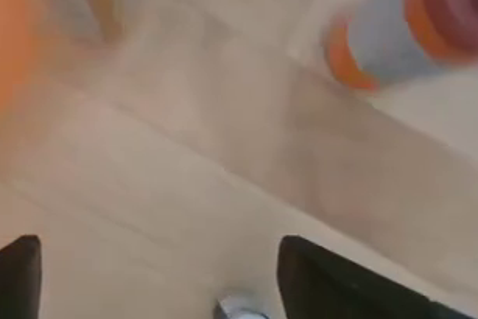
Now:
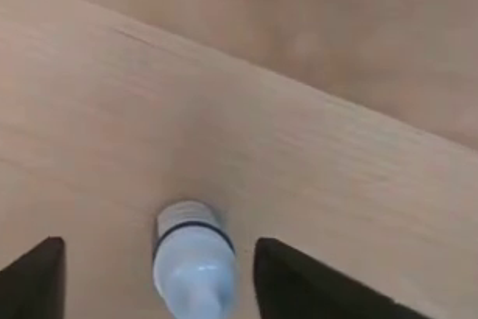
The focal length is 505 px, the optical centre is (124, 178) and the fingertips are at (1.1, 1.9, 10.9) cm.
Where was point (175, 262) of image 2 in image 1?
out of view
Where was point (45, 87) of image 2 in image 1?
[156, 202]
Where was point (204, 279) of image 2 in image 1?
out of view
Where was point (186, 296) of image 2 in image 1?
out of view
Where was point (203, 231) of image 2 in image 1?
[258, 316]
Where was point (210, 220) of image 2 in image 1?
[258, 307]
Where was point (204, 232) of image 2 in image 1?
[259, 318]
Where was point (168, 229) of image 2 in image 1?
[231, 311]
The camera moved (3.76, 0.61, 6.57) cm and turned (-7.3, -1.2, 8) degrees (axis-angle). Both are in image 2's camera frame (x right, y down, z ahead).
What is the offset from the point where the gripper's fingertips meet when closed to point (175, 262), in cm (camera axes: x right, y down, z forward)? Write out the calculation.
Match in image 1: out of view, so can't triangulate
Depth by eye ≈ 10.3 cm
Right of the camera = (x − centre x) × depth / focal length = (175 − 124) × 10.3 / 505 = 1.0 cm
Down from the camera = (y − centre y) × depth / focal length = (262 − 178) × 10.3 / 505 = 1.7 cm
From the fingertips = (right, down, depth) − fingertips = (1.0, 1.7, 10.3) − (1.1, 1.9, 10.9) = (-0.1, -0.2, -0.6) cm
Between the fingers? yes
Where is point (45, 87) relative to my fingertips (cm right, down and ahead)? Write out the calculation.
Match in image 1: (156, 202)
Lens distortion: small
Without the rotation = (156, 202) rotated by (7.3, 1.2, -8) degrees = (165, 132)
Parallax in x = 165 − 45 = 120 px
Pixels from centre = 165 − 124 = 41 px
Depth = (focal length × move right − pixels from centre × move ahead) / parallax = (505 × 3.76 − 41 × 6.57) / 120 = (1898.8 − 269.37) / 120 = 1629.43 / 120 = 13.6 cm
Right of the camera = (x − centre x) × depth / focal length = (45 − 124) × 13.6 / 505 = -2.1 cm
Down from the camera = (y − centre y) × depth / focal length = (87 − 178) × 13.6 / 505 = -2.5 cm
From the fingertips = (right, down, depth) − fingertips = (-2.1, -2.5, 13.6) − (1.1, 1.9, 10.9) = (-3.2, -4.4, 2.7) cm
Between the fingers? no
